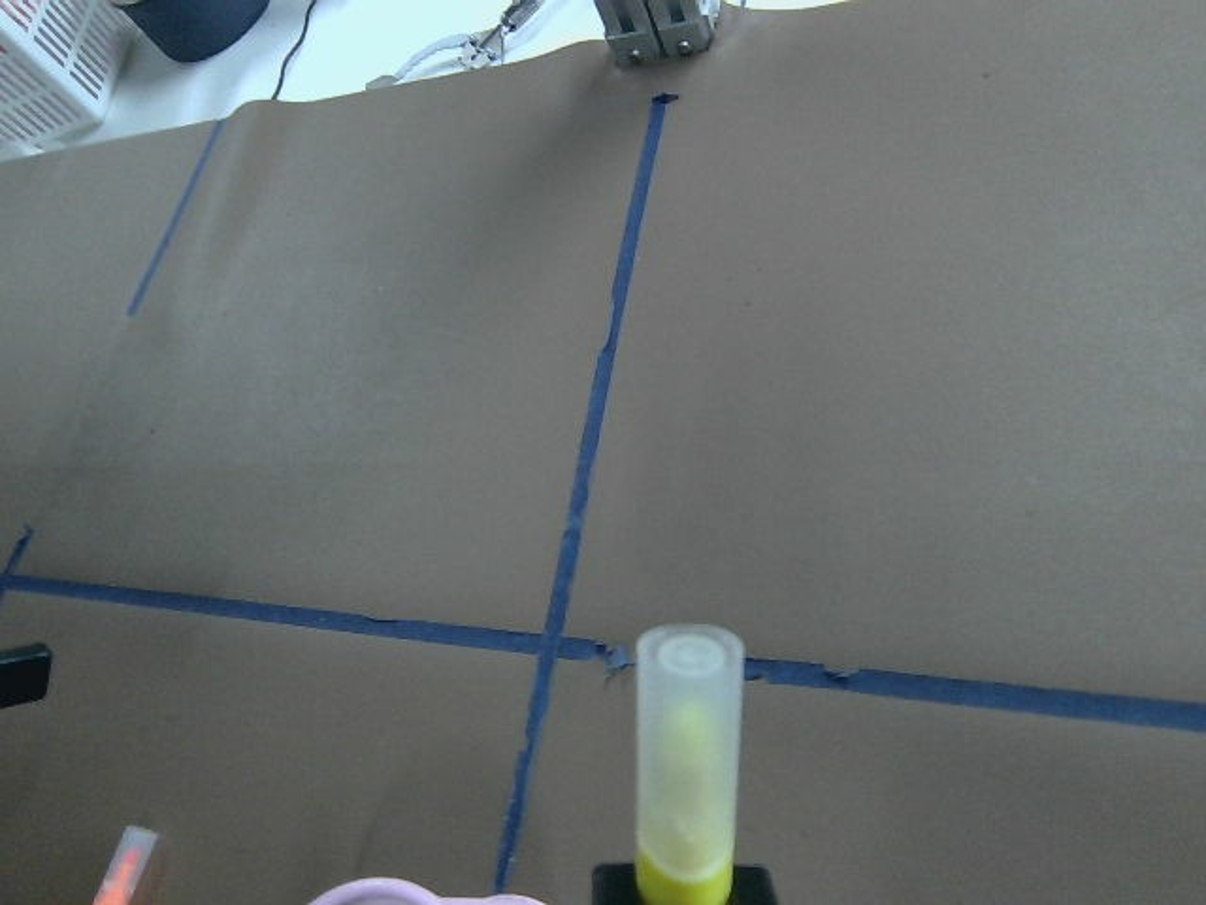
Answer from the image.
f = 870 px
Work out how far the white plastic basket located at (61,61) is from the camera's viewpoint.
about 95.8cm

